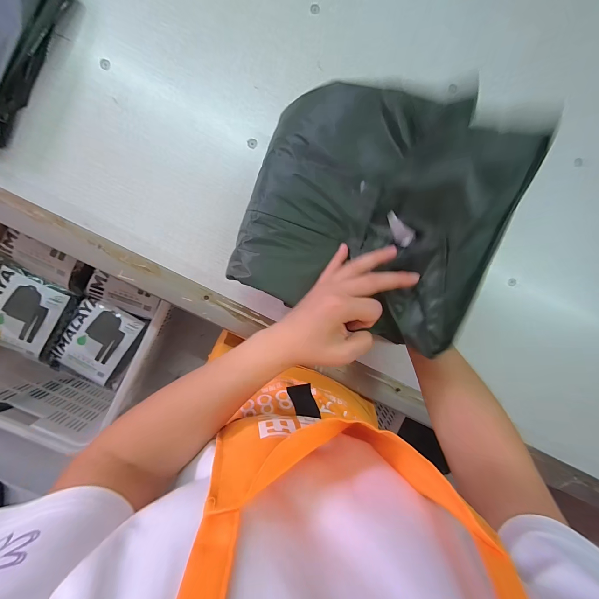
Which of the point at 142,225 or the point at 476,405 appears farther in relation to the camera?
the point at 142,225

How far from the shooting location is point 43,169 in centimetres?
42.7

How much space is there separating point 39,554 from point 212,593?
116mm

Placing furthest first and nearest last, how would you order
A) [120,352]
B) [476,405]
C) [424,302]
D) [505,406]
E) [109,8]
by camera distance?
[120,352] → [505,406] → [109,8] → [476,405] → [424,302]

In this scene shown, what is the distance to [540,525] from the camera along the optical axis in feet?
0.698

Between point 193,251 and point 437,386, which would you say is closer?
point 437,386

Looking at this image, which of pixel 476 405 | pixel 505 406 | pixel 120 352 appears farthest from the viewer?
pixel 120 352

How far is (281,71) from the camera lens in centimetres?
43.0

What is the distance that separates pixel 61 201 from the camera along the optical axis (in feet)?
1.412

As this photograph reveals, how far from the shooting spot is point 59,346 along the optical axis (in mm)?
930

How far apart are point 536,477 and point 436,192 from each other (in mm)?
287

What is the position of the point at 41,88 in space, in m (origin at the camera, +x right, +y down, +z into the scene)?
(-0.381, -0.312, 0.413)

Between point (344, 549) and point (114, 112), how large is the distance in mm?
590

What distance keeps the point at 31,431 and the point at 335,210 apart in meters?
1.164

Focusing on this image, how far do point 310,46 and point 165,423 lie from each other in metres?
0.549

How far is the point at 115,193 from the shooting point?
436mm

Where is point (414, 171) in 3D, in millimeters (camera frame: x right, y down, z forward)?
(108, -121, 264)

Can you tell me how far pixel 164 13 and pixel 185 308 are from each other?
1.442 feet

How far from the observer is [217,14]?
416mm

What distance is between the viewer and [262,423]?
0.911 ft

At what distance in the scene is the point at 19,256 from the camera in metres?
0.830

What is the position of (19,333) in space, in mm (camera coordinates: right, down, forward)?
(-871, 105, 870)

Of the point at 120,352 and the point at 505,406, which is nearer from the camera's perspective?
the point at 505,406
